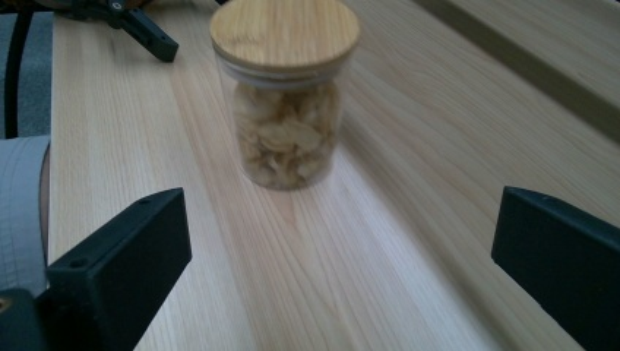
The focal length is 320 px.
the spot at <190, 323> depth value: 0.187 meters
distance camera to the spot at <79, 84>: 0.318 meters
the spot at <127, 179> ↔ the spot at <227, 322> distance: 0.142 meters
